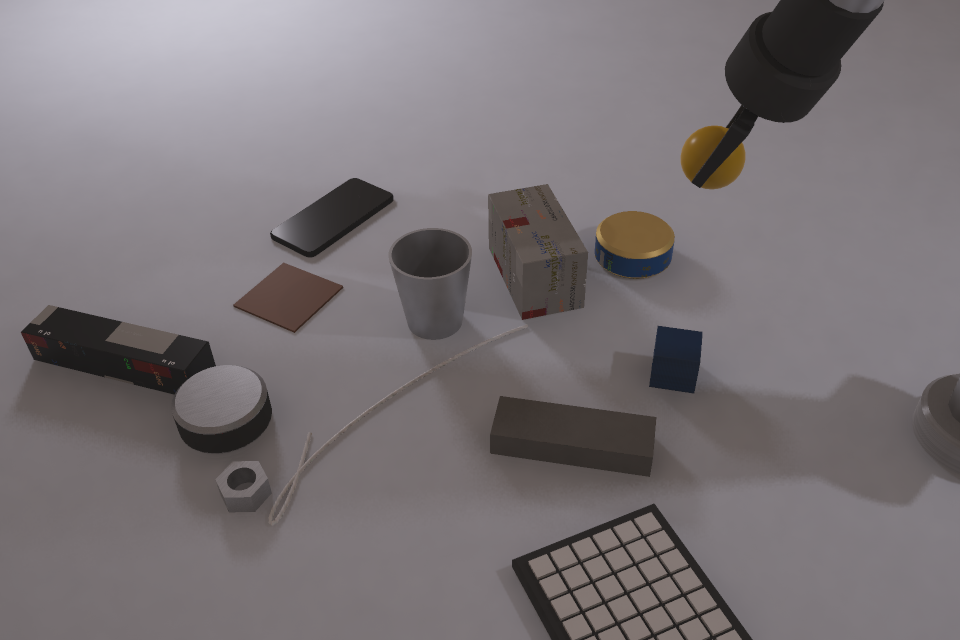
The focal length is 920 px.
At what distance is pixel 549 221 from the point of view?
951 mm

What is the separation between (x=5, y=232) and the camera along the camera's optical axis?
108.2 cm

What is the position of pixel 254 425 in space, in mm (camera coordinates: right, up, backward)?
(-201, -94, -820)

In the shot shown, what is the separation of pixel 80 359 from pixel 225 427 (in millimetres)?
195

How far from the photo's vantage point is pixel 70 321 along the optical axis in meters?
0.902

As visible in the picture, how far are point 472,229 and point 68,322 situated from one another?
0.442 m

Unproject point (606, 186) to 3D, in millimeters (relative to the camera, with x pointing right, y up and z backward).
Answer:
(155, 164, -1129)

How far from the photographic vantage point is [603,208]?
3.591 feet

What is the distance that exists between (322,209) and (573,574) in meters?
0.567

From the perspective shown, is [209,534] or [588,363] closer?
[209,534]

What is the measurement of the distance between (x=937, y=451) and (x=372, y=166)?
2.372 feet

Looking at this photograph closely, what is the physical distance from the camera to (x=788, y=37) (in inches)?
27.82

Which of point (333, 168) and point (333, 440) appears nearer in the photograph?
point (333, 440)

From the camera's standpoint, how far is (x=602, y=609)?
0.683 metres

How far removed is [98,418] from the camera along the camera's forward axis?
859mm

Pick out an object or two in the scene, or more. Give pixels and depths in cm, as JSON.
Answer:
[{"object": "cup", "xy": [432, 296], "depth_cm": 88.0}, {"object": "ball", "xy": [703, 151], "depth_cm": 84.8}]

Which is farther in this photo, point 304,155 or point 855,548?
point 304,155

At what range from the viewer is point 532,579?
706mm
